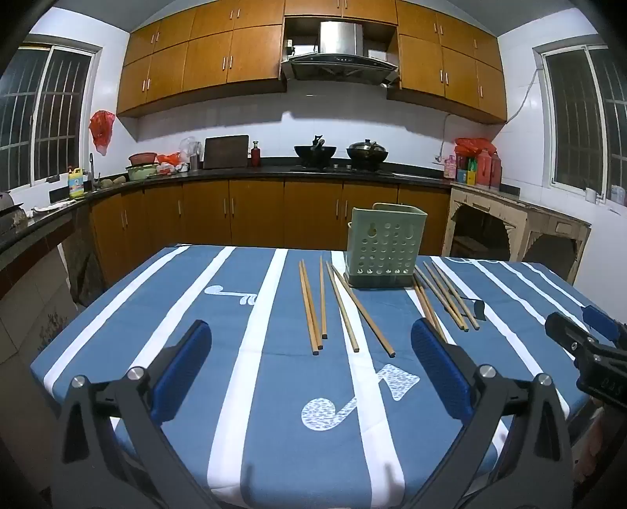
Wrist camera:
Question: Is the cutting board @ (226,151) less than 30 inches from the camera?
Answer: No.

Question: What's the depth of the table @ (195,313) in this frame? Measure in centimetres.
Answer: 32.6 centimetres.

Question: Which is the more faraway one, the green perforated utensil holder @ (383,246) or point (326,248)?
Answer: Point (326,248).

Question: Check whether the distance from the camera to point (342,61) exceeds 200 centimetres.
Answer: No.

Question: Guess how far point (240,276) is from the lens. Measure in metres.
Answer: 0.446 metres.

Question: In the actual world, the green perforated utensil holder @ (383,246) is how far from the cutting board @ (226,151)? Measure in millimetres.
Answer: 1954 millimetres.

